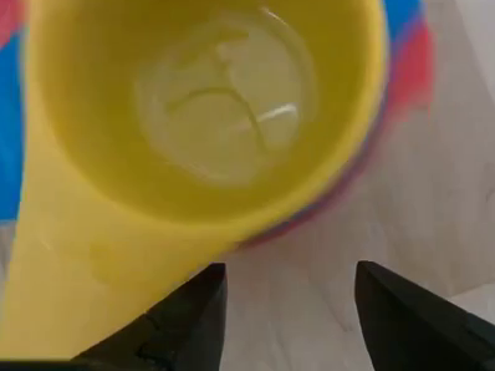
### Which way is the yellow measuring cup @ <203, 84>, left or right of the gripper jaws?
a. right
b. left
b. left

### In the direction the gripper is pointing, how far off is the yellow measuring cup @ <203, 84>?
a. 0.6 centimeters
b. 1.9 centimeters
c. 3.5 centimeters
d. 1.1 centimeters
c. 3.5 centimeters

